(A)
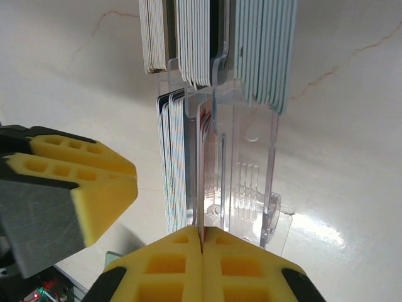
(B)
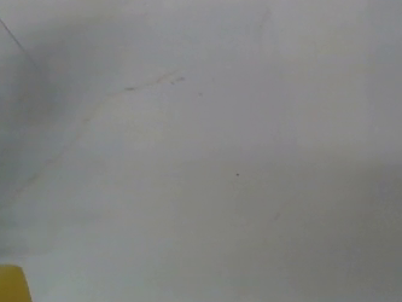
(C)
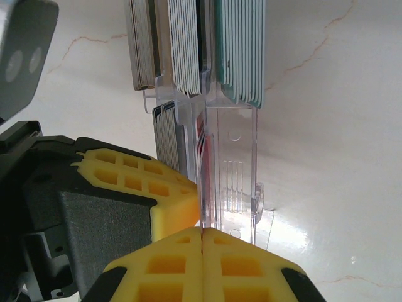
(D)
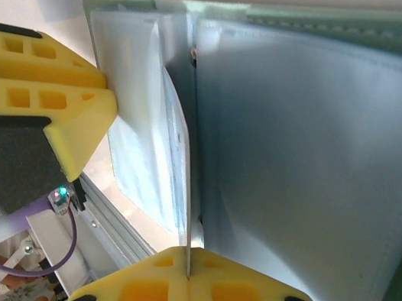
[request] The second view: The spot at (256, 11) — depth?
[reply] It's roughly 39.4 cm from the lens.
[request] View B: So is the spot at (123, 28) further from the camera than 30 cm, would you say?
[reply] Yes
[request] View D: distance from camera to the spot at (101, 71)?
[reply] I'd estimate 14.2 cm.
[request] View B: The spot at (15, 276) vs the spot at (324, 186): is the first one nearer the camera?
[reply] Yes
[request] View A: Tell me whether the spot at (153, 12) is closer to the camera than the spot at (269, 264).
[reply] No
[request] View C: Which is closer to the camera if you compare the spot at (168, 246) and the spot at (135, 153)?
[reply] The spot at (168, 246), it seems.
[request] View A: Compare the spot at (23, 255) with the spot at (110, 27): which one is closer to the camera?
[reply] The spot at (23, 255) is closest.
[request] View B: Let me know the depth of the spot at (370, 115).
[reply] Close to 30.5 cm.
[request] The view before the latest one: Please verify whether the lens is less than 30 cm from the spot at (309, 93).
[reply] Yes
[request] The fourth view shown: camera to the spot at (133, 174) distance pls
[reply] Looks like 15.7 cm.
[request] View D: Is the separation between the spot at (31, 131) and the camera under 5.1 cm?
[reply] No
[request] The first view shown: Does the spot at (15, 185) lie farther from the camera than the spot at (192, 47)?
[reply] Yes
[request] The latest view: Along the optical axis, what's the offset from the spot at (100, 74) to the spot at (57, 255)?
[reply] Around 54.4 cm deeper.
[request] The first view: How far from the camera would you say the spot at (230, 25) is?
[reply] The depth is 7.9 cm.
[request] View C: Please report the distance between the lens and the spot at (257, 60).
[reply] It's 7.8 cm away.
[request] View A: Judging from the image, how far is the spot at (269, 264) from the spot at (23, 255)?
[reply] Looks like 11.6 cm.
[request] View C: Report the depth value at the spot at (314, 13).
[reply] Close to 15.9 cm.
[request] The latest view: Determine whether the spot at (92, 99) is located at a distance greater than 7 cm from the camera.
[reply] Yes
